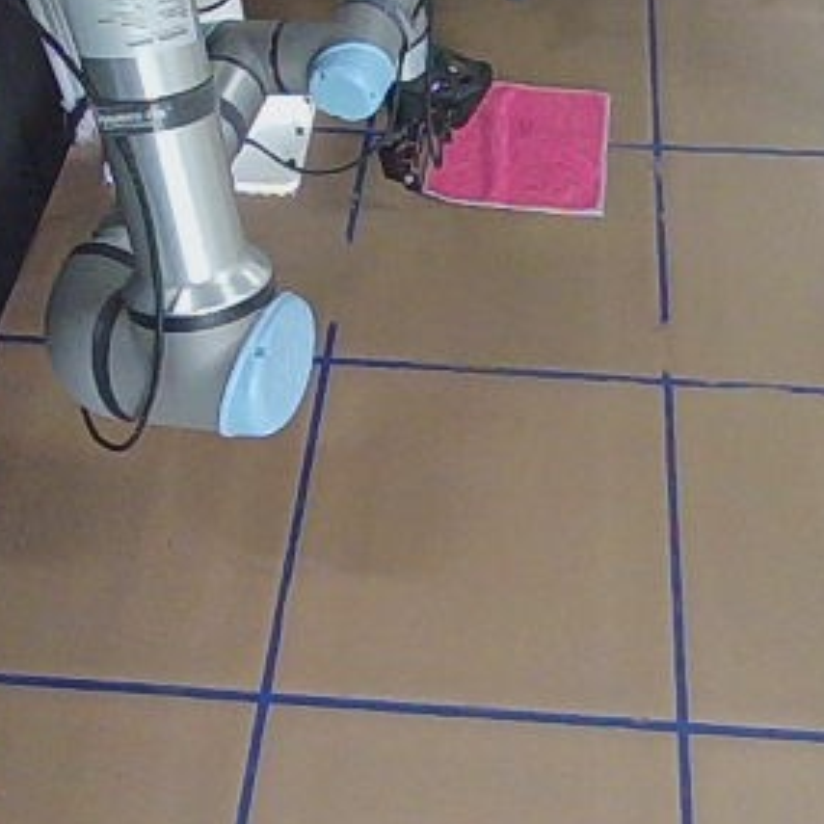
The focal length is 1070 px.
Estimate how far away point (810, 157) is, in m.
1.455
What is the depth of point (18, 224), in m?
1.513
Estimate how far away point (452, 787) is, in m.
0.976
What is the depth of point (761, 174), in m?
1.443
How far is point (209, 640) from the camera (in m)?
1.058
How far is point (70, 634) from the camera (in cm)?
106.0
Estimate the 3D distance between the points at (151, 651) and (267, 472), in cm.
22.3
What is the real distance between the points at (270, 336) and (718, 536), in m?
0.555
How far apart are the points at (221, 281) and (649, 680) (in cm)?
56.1
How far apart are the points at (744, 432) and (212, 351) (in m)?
0.641
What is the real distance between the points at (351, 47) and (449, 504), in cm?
47.8
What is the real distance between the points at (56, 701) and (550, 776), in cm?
47.5
